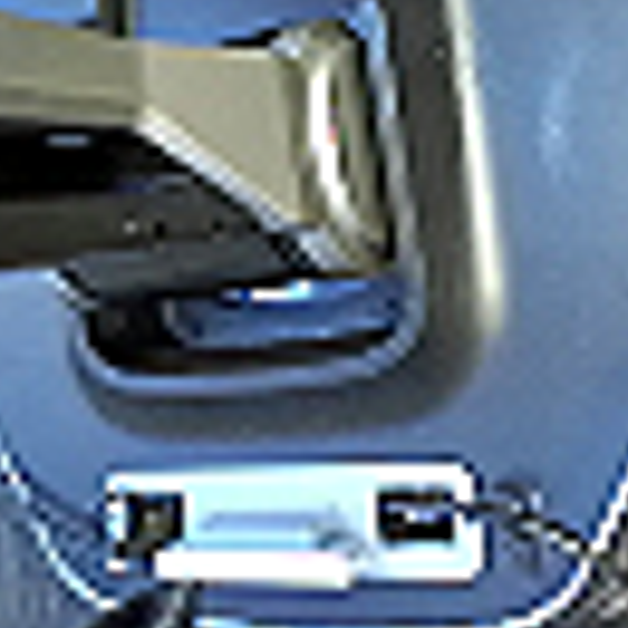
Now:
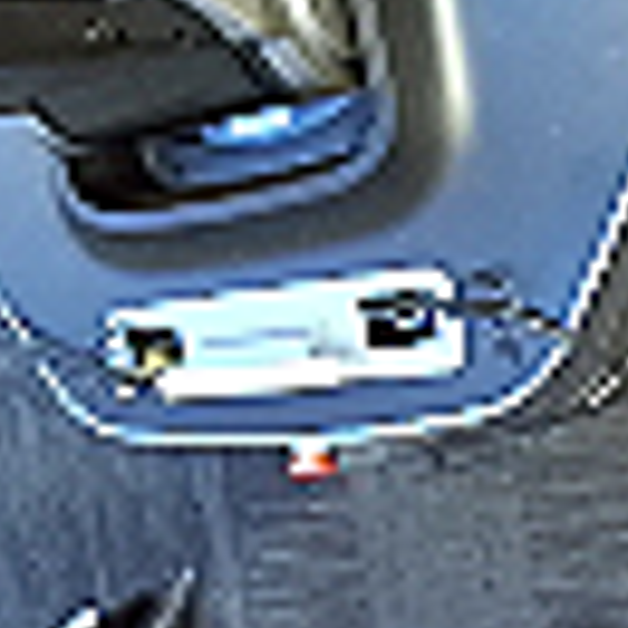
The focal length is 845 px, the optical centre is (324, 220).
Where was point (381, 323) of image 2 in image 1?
[393, 514]
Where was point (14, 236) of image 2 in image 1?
[21, 382]
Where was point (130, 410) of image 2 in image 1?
[121, 584]
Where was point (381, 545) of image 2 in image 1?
out of view
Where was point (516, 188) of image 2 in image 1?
[546, 391]
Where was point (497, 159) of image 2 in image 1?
[527, 359]
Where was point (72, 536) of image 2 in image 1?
out of view
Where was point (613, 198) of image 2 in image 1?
out of view
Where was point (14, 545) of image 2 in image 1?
out of view
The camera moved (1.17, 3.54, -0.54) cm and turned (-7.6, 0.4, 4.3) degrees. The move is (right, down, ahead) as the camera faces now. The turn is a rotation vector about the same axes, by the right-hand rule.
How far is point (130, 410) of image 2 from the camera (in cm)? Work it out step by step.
In image 1: (121, 584)
Lens distortion: small
Without the rotation = (121, 584) rotated by (7.6, -0.4, -4.3) degrees = (147, 472)
Parallax in y = 472 - 410 = 62 px
Pixels from centre = 472 - 220 = 252 px
Depth = (focal length × move down - pixels from centre × move ahead) / parallax = (845 × 3.54 - 252 × (-0.54)) / 62 = (2991.3 - (-136.08)) / 62 = 3127.38 / 62 = 50.4 cm
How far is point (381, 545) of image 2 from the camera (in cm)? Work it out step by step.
In image 1: out of view, so can't triangulate
Depth by eye ≈ 81.9 cm
